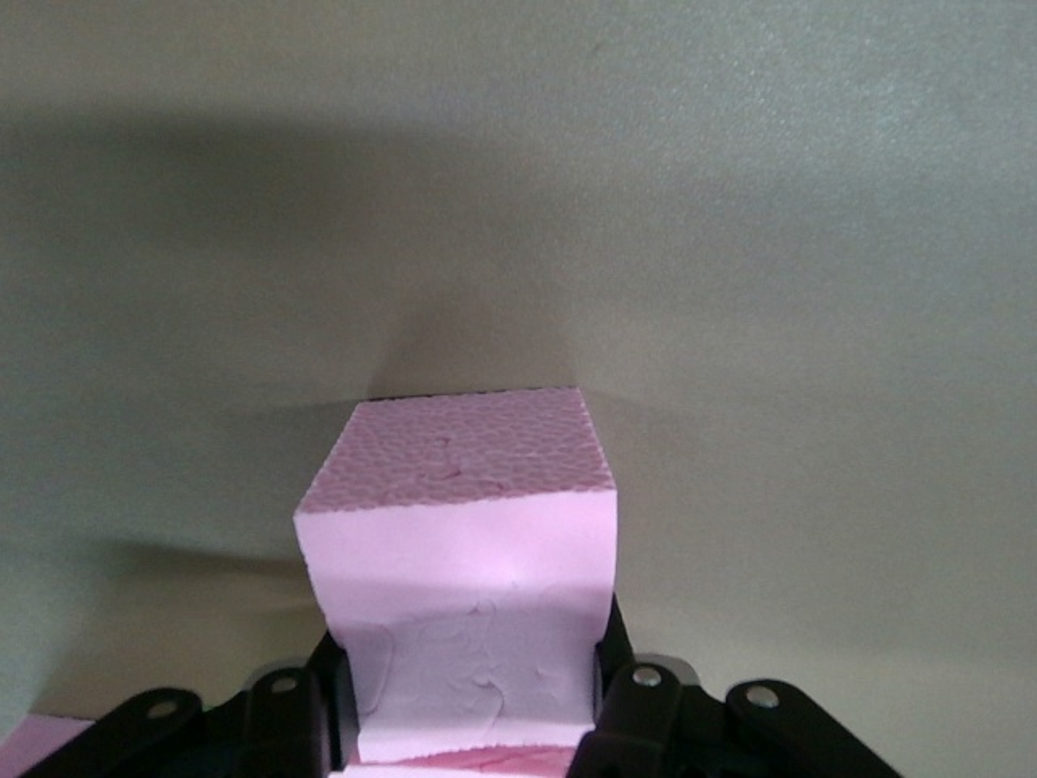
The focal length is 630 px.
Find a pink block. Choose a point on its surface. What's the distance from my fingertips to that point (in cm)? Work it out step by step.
Where the fingertips would meet: at (481, 620), depth ~ 16.4 cm
Pink block: at (456, 519), depth ~ 11.6 cm
Forward = object depth - fingertip depth = 11.6 - 16.4 = -4.8 cm
Right of the fingertips ~ -0.1 cm
Down from the fingertips ~ -3.6 cm
Distance = sqrt(forward**2 + right**2 + down**2) = sqrt((-4.8)**2 + (-0.1)**2 + (-3.6)**2) = 6.0 cm
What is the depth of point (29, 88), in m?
0.140
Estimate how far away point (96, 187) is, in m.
0.149
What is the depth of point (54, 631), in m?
0.200
